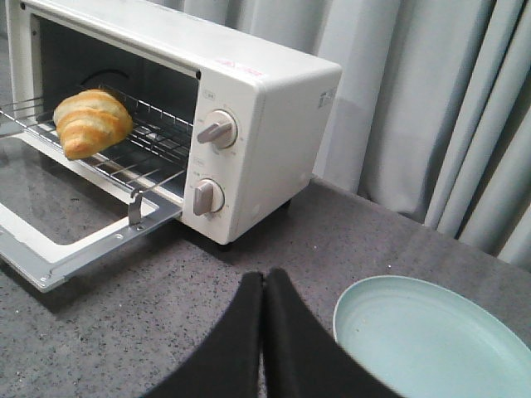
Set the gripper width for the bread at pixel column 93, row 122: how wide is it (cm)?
7.8 centimetres
